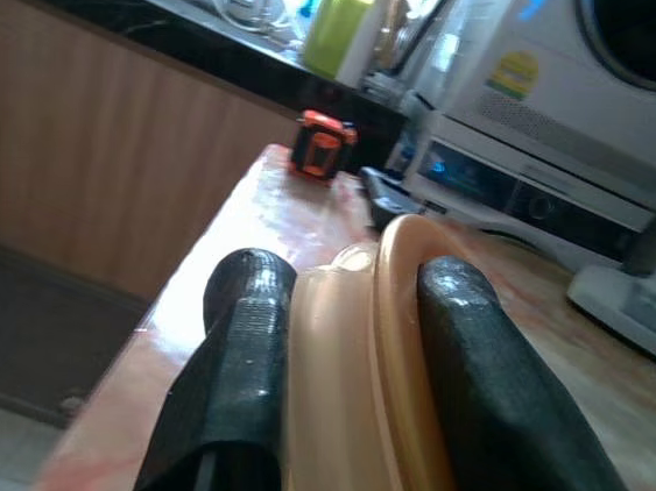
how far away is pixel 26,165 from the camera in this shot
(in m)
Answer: I'd say 0.950 m.
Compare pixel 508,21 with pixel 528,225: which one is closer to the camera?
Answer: Pixel 508,21 is in front.
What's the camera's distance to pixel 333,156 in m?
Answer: 0.603 m.
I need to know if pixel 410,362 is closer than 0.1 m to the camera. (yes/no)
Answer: Yes.
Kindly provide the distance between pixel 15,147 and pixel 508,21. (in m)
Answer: About 0.939 m apart.
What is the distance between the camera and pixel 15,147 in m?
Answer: Roughly 0.935 m.
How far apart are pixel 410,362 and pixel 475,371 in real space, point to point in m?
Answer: The distance is about 0.012 m.
